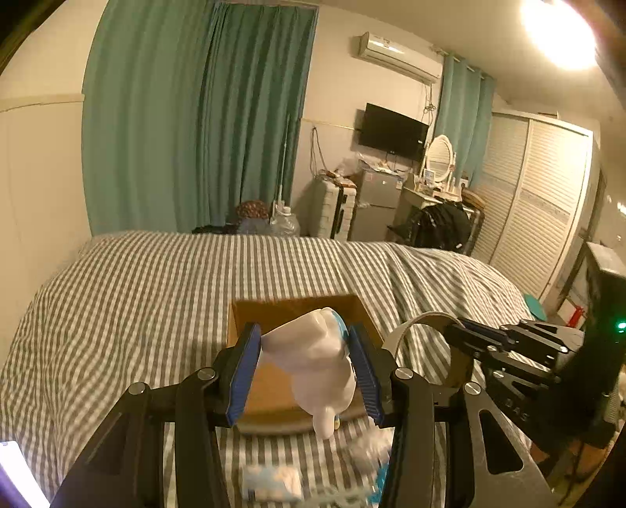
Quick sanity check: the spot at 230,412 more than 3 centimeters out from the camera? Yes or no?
yes
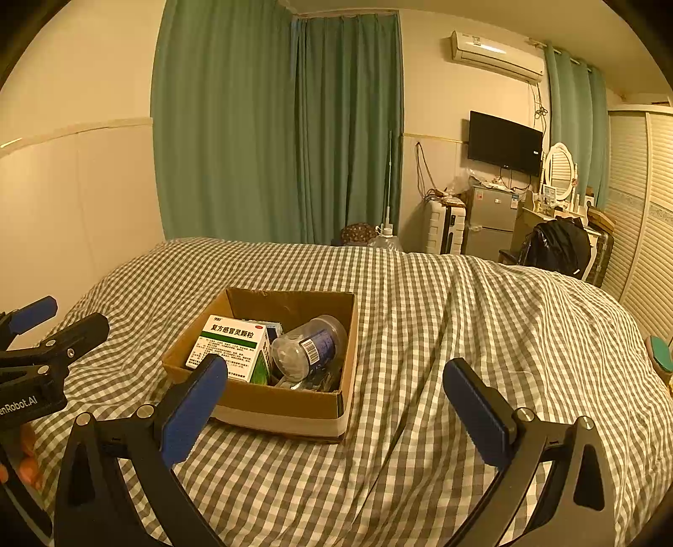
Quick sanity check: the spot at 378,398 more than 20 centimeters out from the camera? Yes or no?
yes
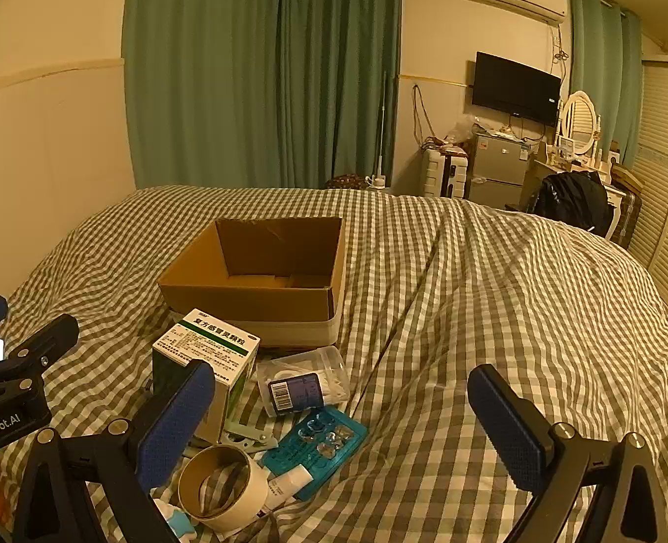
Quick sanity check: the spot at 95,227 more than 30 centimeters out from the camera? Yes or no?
yes
